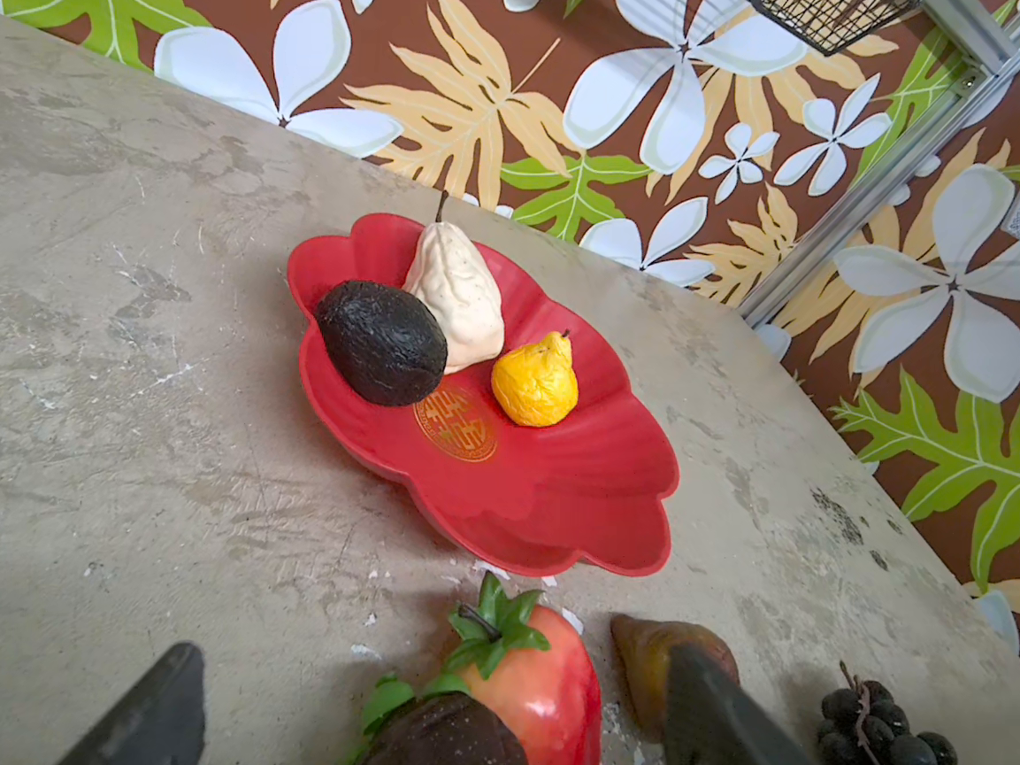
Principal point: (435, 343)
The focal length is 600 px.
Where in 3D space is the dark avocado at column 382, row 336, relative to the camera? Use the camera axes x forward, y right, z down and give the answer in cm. (31.1, -2.7, -0.3)
